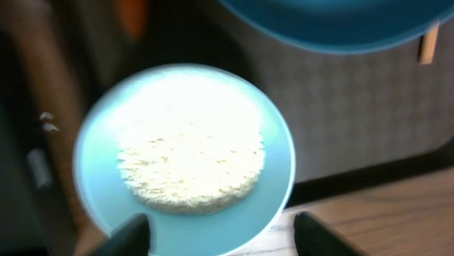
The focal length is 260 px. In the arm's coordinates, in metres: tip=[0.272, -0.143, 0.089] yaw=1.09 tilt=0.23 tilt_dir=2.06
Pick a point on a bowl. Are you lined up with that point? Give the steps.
Bowl: pixel (193, 238)
Where the gripper would land: (205, 153)
Offset right in the image ~ -0.009 m
Offset up in the image ~ -0.054 m
Image right, in the arm's axes = (cos(yaw), sin(yaw)) = (cos(1.09), sin(1.09)) = (0.462, 0.887)
Image up, in the arm's axes = (-sin(yaw), cos(yaw)) = (-0.887, 0.462)
Move = offset right * image right + offset up * image up = -0.009 * (0.462, 0.887) + (-0.054) * (-0.887, 0.462) = (0.044, -0.033) m
Target = tip + move = (0.272, -0.143) + (0.044, -0.033) = (0.316, -0.176) m
Length of the move = sqrt(0.044**2 + (-0.033)**2) = 0.055 m
Lined up (within 0.02 m)? 0.055 >= 0.02, so no
